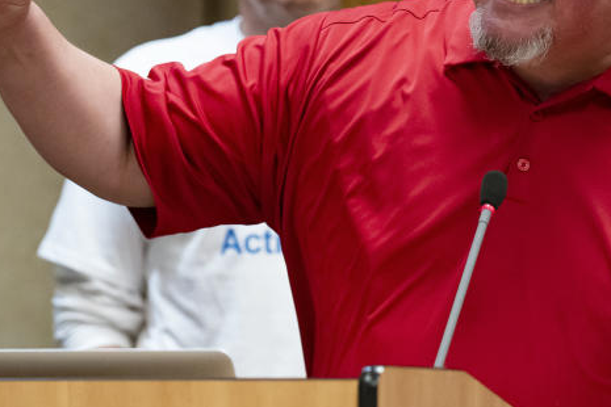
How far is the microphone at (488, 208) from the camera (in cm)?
401.5
